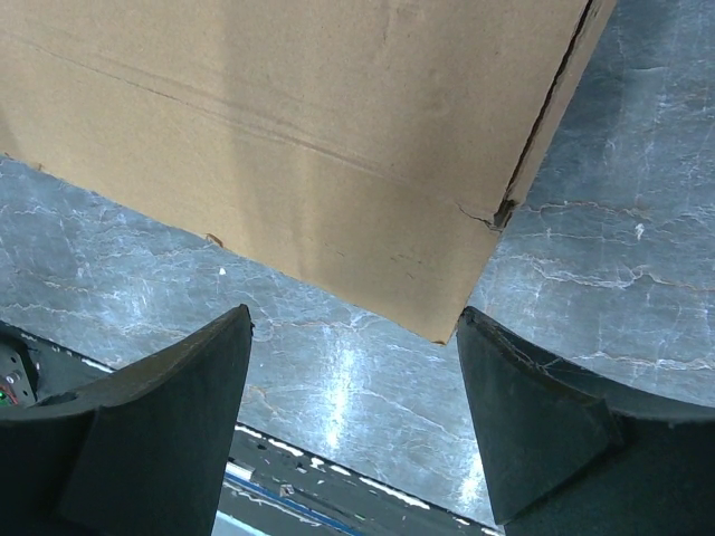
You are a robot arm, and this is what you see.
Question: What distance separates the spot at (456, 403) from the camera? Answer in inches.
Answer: 9.2 inches.

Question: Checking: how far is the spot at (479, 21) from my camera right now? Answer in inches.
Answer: 4.0 inches.

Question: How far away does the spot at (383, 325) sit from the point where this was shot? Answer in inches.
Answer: 9.0 inches.

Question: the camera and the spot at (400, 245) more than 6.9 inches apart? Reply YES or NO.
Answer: NO.

